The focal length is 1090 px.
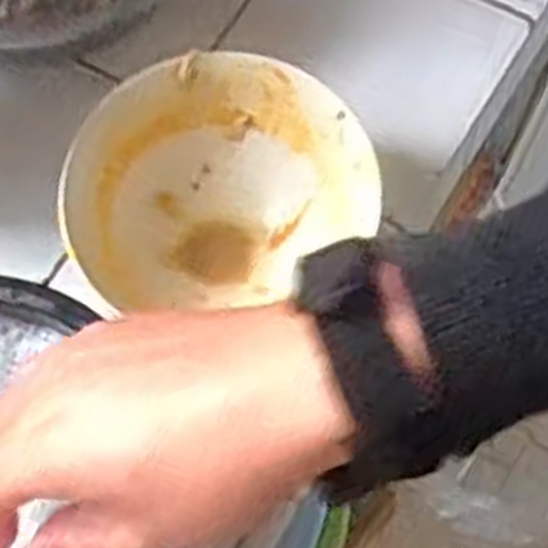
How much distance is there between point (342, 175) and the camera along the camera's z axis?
1.825 feet

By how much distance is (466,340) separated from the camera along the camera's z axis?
0.30 metres

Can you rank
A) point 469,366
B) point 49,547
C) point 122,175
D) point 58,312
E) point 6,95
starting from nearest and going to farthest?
point 469,366, point 49,547, point 58,312, point 122,175, point 6,95

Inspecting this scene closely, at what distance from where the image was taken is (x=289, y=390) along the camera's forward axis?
0.30 m

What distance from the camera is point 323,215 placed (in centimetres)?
56.8

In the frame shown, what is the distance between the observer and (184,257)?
1.910ft

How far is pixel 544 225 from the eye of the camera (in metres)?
0.30

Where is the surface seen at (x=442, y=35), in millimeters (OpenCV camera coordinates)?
(97, -136, 661)

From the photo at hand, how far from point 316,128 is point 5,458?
283 mm

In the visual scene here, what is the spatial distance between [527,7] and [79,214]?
0.30 metres

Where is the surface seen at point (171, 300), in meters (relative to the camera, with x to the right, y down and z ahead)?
(-0.053, 0.014, 0.565)

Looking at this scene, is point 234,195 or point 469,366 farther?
point 234,195

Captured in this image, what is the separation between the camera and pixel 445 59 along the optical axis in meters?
0.66

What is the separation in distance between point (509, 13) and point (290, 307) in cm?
42.0

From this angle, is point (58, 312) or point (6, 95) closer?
point (58, 312)

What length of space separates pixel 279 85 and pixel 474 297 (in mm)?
287

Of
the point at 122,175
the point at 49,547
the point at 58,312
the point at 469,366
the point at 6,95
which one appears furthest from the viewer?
the point at 6,95

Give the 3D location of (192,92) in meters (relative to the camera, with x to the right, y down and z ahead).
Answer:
(-0.042, -0.091, 0.565)

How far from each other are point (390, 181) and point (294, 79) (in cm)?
10.1

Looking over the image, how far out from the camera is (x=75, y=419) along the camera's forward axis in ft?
1.07

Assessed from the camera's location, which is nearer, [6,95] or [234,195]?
[234,195]

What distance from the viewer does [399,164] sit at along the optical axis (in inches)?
24.58

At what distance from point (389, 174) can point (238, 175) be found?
3.51 inches
